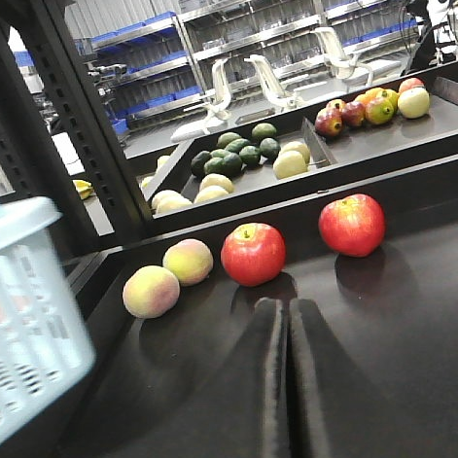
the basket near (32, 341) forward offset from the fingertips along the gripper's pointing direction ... 8.2 inches
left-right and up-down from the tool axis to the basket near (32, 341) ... left by 7.3 inches, then down by 5.8 inches
